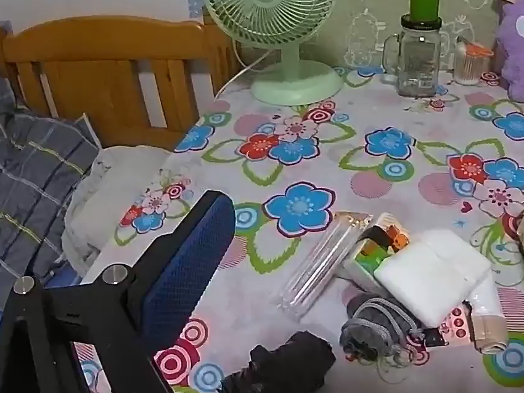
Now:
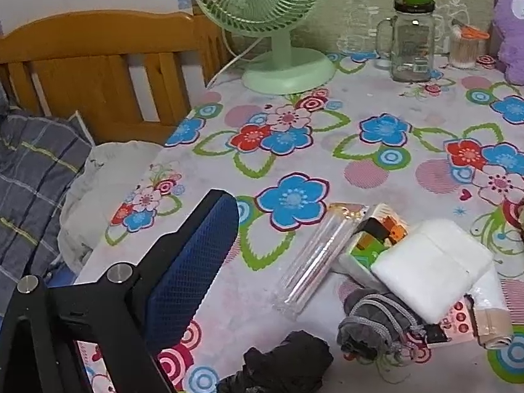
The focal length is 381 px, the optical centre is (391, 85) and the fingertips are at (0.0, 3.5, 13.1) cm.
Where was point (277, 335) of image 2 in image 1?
[281, 335]
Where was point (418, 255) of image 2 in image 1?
[420, 262]
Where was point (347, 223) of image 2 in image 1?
[352, 231]
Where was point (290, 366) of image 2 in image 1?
[294, 363]
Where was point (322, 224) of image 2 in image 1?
[328, 231]
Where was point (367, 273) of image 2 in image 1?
[370, 278]
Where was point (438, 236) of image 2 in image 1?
[439, 245]
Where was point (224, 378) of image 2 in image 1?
[229, 375]
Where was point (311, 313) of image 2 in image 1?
[315, 315]
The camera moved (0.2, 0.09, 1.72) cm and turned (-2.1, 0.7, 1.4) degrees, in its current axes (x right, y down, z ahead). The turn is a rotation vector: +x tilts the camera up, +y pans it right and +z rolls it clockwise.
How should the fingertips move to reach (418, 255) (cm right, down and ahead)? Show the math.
Match in image 1: (420, 262)
Lens distortion: too large to triangulate
Depth ≈ 28.5 cm
Right of the camera ≈ 2.2 cm
Down from the camera ≈ 13.7 cm
Offset = (right, down, depth) − fingertips = (2.2, 13.7, 28.5) − (0.0, 3.5, 13.1) = (2.2, 10.2, 15.4) cm
Would the fingertips close on that exact spot? no
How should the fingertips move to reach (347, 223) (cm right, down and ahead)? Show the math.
Match in image 1: (352, 231)
Lens distortion: small
Without the rotation = (352, 231) rotated by (2.1, -0.7, -1.4) degrees = (351, 216)
Parallax in y = 216 − 223 = -7 px, too small to triangulate
Depth ≈ 30.1 cm
Right of the camera ≈ -3.7 cm
Down from the camera ≈ 11.6 cm
Offset = (right, down, depth) − fingertips = (-3.7, 11.6, 30.1) − (0.0, 3.5, 13.1) = (-3.7, 8.1, 17.0) cm
Would the fingertips close on that exact spot? no
